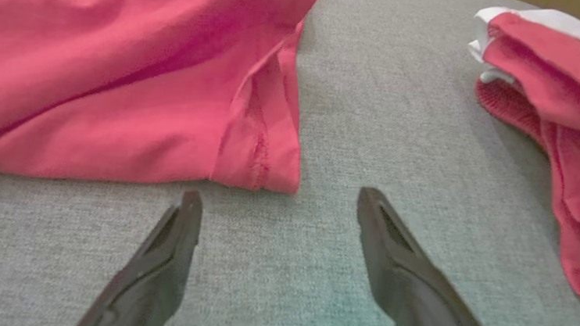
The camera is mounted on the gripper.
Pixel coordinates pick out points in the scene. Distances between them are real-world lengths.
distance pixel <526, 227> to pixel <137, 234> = 150 mm.
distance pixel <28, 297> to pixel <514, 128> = 217 mm.
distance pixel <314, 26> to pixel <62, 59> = 139 mm.
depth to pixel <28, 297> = 108 mm.
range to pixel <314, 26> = 226 mm.
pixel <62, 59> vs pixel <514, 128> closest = Pixel <62, 59>.
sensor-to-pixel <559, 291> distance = 143 mm.
